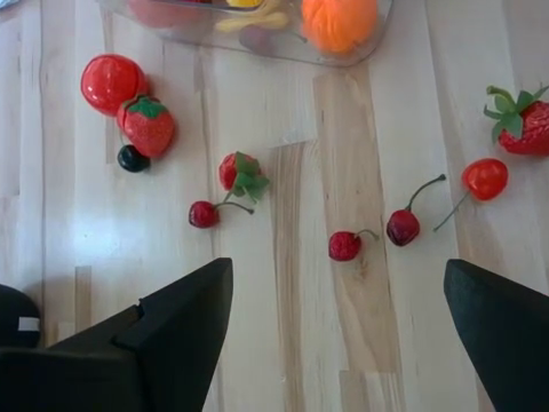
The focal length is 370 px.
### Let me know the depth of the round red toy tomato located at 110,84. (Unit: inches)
12.9 in

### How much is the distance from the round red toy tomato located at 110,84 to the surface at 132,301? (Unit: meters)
0.191 m

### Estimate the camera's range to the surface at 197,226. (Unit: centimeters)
29.8 cm

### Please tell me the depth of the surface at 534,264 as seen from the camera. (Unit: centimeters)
20.6 cm

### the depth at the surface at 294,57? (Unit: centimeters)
29.1 cm

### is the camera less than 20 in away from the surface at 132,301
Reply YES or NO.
YES

